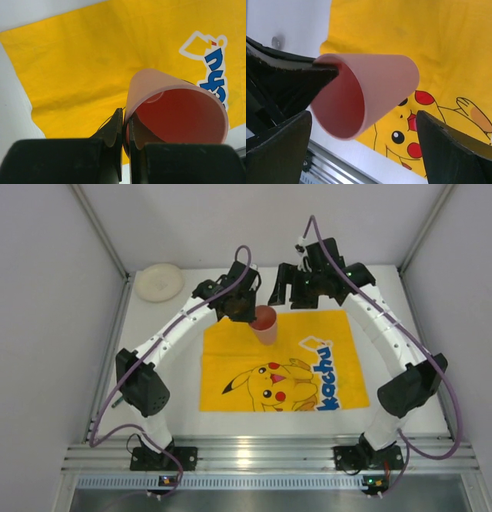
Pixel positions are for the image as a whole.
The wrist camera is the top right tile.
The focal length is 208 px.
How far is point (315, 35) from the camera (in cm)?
50.5
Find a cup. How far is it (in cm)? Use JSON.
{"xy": [379, 83], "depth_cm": 19.9}
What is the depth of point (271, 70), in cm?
16.5
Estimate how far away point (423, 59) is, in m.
0.381
